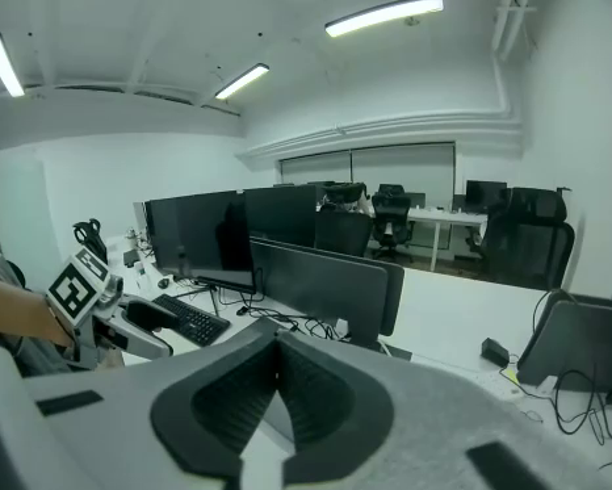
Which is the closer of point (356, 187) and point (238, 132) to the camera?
point (356, 187)

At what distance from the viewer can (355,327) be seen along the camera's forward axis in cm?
60.2

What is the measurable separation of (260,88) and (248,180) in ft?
7.475

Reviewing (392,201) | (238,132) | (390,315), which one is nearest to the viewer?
(390,315)

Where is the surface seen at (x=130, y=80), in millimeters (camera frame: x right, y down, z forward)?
(-2865, -2807, 1912)

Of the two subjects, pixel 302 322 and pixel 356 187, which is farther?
pixel 356 187

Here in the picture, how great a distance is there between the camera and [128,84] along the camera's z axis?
1.888 metres

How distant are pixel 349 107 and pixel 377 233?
2230mm

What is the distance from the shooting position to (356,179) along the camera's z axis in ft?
12.187

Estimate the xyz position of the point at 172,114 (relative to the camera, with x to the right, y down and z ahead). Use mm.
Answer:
(-2716, -2745, 3080)

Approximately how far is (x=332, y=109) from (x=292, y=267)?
362.8 centimetres

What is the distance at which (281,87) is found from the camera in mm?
3524

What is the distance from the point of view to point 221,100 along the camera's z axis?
12.622 feet

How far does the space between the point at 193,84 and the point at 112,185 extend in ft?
8.394

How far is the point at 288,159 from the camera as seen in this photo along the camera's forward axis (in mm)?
4506

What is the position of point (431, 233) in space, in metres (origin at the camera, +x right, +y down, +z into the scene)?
(2.137, -0.180, 3.165)

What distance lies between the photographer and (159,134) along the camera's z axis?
9.700 feet

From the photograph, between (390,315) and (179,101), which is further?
(179,101)

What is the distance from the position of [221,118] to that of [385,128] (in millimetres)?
3760

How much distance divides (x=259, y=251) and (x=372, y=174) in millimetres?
3362

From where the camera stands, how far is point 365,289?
0.543 meters

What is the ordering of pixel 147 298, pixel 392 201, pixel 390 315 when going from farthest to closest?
pixel 392 201 > pixel 147 298 > pixel 390 315

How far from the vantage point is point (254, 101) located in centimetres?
408.7
